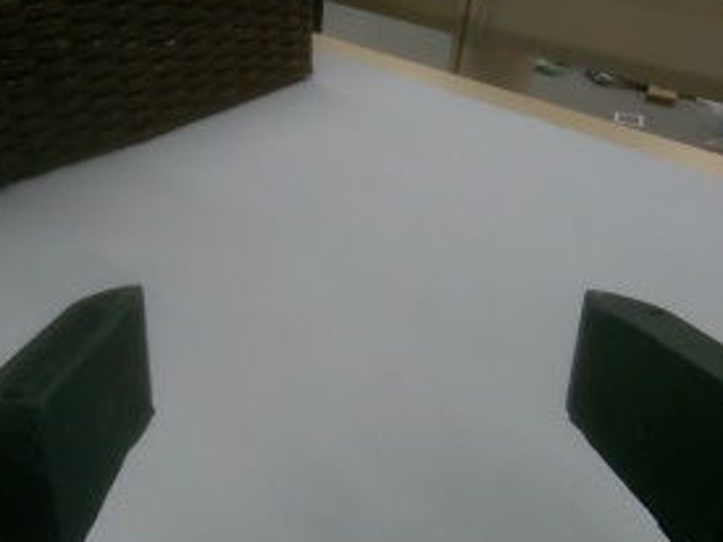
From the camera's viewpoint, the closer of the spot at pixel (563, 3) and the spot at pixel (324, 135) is the spot at pixel (324, 135).
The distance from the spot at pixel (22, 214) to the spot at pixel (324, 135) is 21.5 cm.
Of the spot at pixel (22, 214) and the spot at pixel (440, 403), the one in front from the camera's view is the spot at pixel (440, 403).
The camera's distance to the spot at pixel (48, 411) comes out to 6.3 cm.
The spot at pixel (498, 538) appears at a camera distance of 19.8 cm.
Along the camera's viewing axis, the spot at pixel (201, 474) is 20.4 cm out.
